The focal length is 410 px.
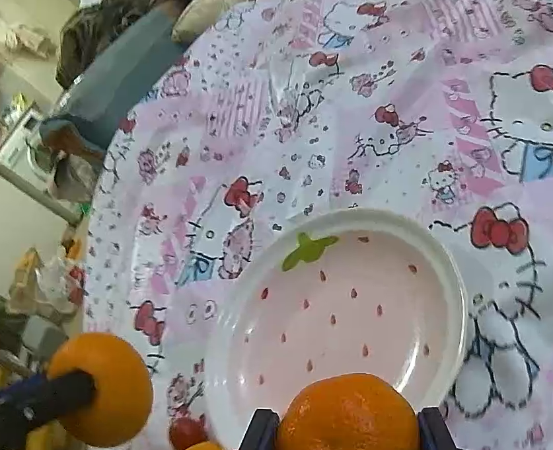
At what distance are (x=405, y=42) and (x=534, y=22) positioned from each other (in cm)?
15.5

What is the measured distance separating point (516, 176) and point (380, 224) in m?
0.104

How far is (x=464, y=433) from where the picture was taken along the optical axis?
0.179 meters

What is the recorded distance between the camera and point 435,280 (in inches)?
9.40

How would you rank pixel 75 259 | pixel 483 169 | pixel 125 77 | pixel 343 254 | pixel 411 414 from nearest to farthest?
pixel 411 414 → pixel 483 169 → pixel 343 254 → pixel 125 77 → pixel 75 259

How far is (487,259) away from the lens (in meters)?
0.226

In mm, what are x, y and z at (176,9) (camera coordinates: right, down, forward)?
(-252, -516, 852)

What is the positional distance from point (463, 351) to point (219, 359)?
18.8cm

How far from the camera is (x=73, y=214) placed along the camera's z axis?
2601 mm

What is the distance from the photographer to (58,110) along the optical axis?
53.8cm

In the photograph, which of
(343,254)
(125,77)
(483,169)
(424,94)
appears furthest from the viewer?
(125,77)

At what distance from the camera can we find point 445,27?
389 millimetres

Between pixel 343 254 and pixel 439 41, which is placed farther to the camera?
pixel 439 41

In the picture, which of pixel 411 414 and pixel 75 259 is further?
pixel 75 259

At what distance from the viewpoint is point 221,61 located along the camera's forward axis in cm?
63.0

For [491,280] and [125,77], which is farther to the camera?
[125,77]

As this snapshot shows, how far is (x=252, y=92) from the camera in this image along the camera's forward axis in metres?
0.554

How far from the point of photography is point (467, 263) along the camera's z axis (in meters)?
0.236

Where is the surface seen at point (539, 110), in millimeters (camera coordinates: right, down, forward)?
(197, -101, 264)

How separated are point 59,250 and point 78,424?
2.112 metres

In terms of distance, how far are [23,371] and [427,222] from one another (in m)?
1.549

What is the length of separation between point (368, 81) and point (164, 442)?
40.9cm

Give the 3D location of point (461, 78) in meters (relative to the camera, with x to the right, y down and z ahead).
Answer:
(0.166, -0.148, 0.345)
